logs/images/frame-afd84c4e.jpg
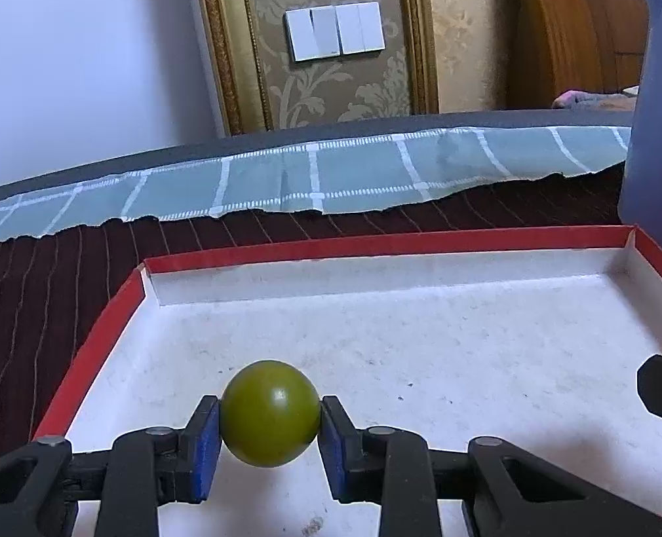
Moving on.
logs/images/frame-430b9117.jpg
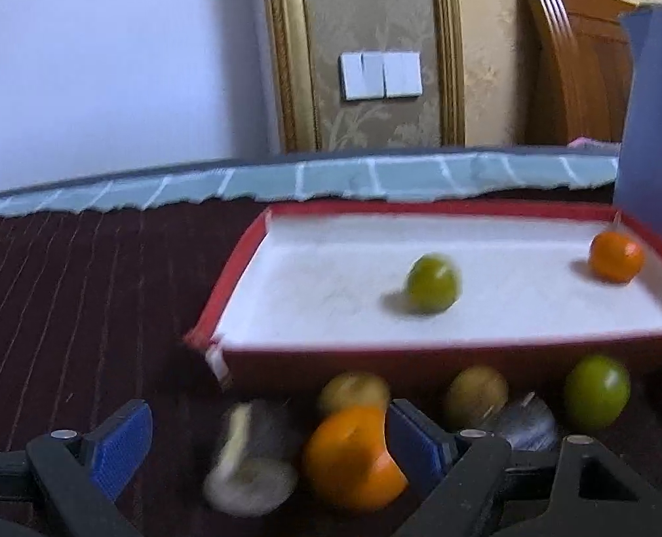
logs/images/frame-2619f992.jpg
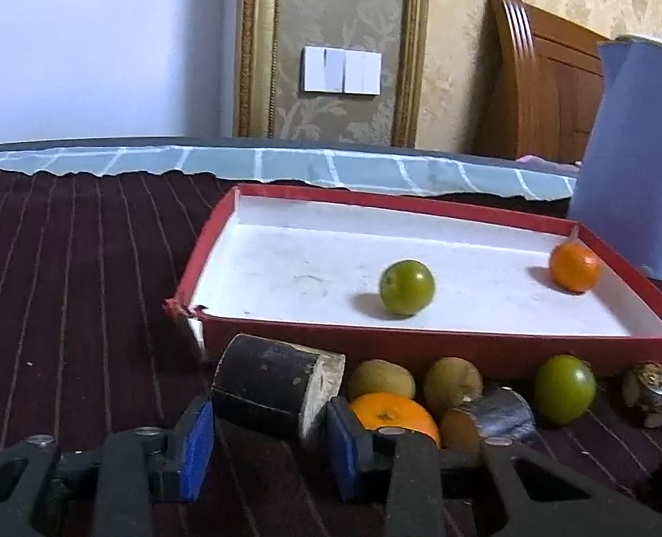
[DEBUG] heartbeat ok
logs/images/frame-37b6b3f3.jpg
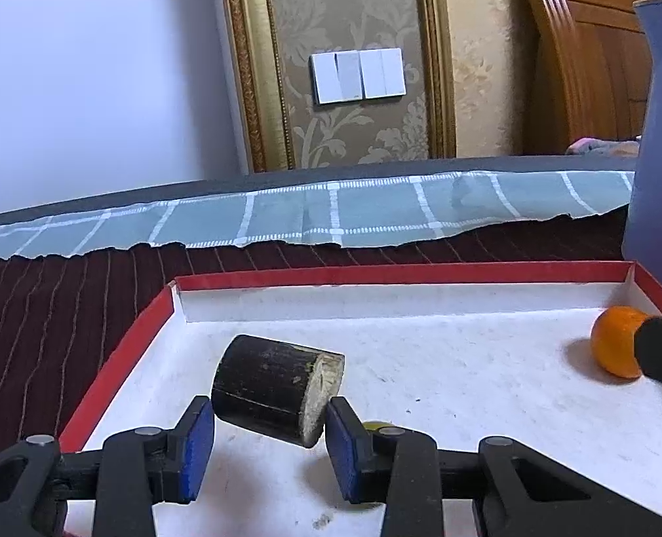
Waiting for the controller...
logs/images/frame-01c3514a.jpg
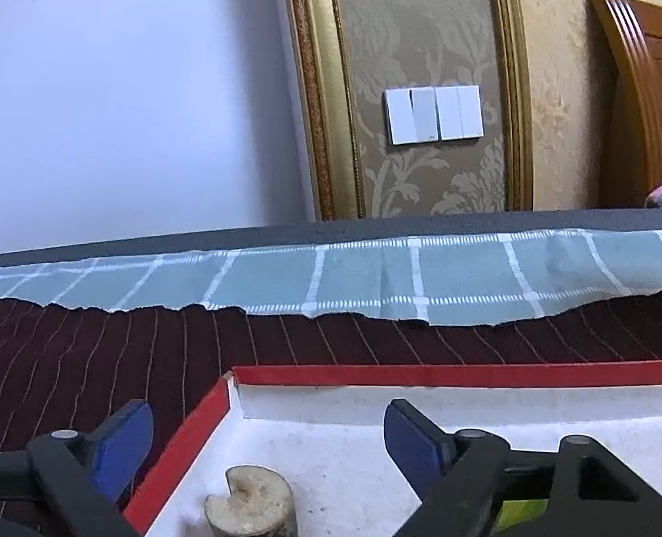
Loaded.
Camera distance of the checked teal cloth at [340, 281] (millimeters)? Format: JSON {"answer_mm": 430}
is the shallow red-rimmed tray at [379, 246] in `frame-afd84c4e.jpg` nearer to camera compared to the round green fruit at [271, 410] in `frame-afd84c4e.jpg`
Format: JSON {"answer": false}
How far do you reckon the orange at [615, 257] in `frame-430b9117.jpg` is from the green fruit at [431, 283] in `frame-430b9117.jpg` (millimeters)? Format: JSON {"answer_mm": 154}
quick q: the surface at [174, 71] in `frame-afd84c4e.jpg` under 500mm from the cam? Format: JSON {"answer": false}
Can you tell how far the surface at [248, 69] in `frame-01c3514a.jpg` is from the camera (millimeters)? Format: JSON {"answer_mm": 777}
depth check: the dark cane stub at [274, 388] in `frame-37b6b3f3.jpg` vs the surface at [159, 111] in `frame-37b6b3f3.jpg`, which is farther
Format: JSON {"answer": "surface at [159, 111] in `frame-37b6b3f3.jpg`"}
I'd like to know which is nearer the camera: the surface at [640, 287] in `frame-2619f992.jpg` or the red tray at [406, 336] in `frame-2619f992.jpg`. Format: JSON {"answer": "red tray at [406, 336] in `frame-2619f992.jpg`"}
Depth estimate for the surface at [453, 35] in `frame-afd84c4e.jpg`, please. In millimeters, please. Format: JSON {"answer_mm": 918}
